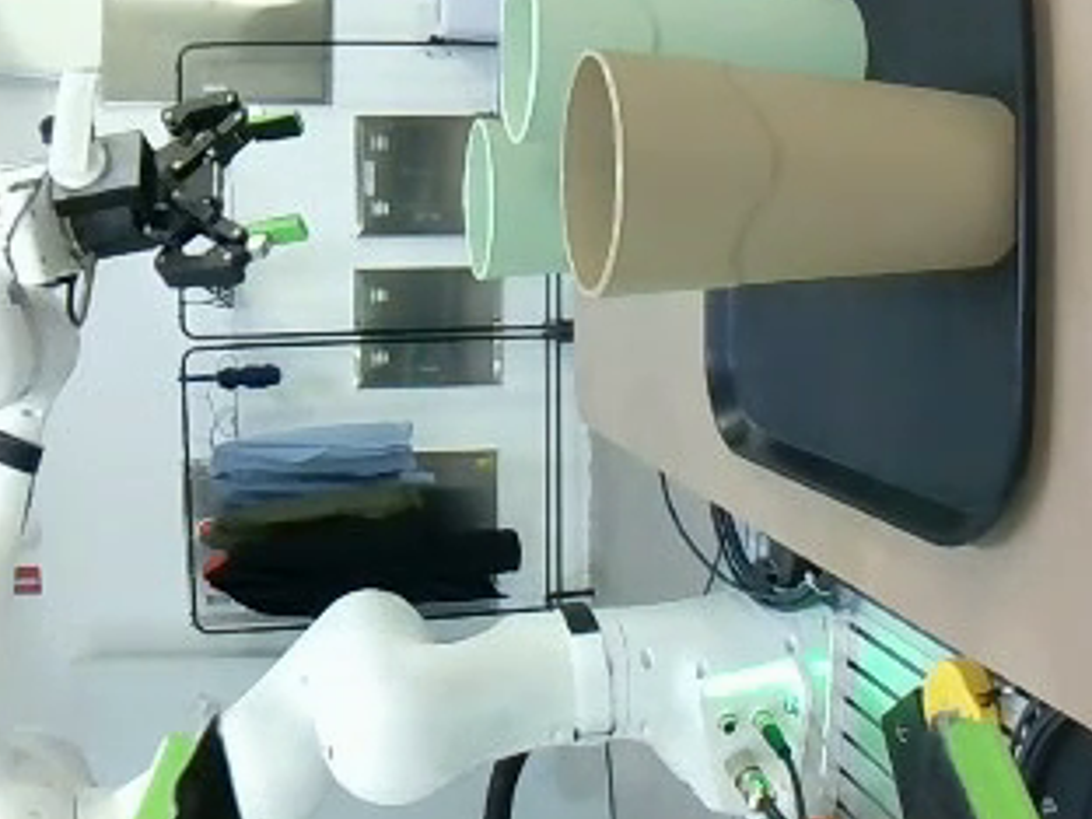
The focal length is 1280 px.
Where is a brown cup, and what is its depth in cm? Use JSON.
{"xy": [796, 176], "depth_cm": 41.1}
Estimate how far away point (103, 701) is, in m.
4.457
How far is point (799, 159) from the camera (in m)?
0.410
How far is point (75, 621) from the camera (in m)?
4.424
